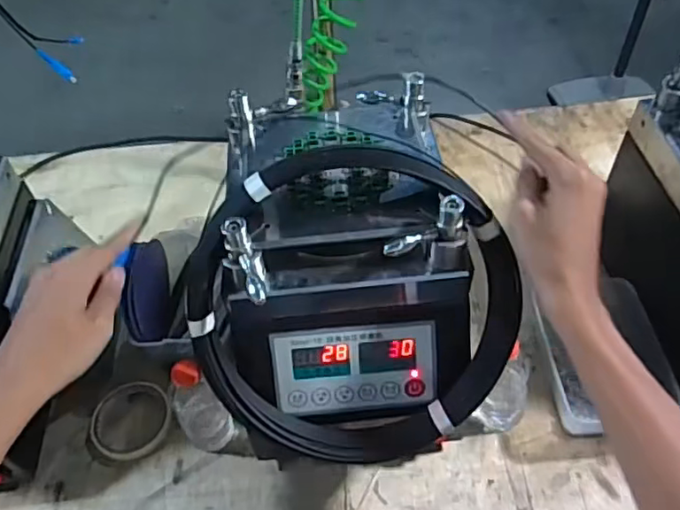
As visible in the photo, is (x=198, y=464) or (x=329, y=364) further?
(x=198, y=464)

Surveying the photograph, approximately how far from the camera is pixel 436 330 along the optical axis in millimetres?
543

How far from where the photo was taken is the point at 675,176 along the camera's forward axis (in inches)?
23.43

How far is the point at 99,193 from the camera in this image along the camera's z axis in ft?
3.080

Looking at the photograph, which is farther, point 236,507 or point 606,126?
point 606,126

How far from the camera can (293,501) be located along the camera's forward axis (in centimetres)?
61.7

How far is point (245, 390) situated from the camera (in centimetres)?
52.6

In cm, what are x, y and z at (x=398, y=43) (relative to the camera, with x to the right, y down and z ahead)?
(25.1, -90.1, 252.1)

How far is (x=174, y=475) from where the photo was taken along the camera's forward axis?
64.6cm

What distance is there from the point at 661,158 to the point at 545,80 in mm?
1802

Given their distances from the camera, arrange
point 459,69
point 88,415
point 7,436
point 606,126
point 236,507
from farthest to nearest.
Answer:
point 459,69
point 606,126
point 88,415
point 236,507
point 7,436

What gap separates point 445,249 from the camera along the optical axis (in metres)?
0.504

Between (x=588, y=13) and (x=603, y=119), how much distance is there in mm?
1630

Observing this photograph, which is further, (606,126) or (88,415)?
(606,126)

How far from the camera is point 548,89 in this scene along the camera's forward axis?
223.6cm

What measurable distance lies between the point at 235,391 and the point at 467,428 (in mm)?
286

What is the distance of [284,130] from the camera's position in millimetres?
586

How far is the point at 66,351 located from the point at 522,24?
245.3 cm

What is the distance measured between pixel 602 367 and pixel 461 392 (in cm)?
15.4

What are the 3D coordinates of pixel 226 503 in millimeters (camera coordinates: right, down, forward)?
(-119, 260, 619)

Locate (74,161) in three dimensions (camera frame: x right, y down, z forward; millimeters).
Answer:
(-444, -156, 989)

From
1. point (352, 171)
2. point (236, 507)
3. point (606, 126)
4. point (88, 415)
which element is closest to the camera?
point (352, 171)

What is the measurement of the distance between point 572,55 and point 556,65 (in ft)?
0.212
